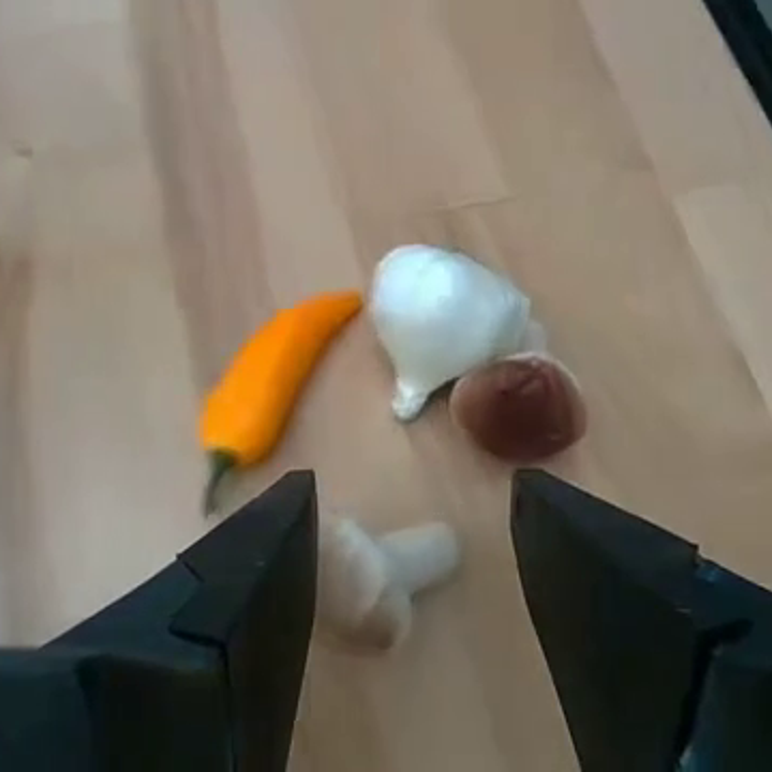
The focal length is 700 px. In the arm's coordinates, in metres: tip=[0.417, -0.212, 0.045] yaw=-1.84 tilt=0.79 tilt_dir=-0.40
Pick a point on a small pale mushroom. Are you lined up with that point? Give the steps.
Small pale mushroom: at (384, 575)
Going straight down, the gripper lands at: (390, 545)
Error right in the picture ≈ -0.003 m
Error up in the picture ≈ -0.006 m
Picture right, in the arm's axes = (cos(yaw), sin(yaw)) = (cos(-1.84), sin(-1.84)) = (-0.266, -0.964)
Picture up, in the arm's axes = (-sin(yaw), cos(yaw)) = (0.964, -0.266)
Move = error right × picture right + error up × picture up = -0.003 × (-0.266, -0.964) + (-0.006) × (0.964, -0.266) = (-0.005, 0.004) m
Goal = tip + move = (0.417, -0.212) + (-0.005, 0.004) = (0.412, -0.208) m
Length of the move = √((-0.005)² + 0.004²) = 0.006 m
Lined up (within 0.02 m)? 0.006 < 0.02, so yes
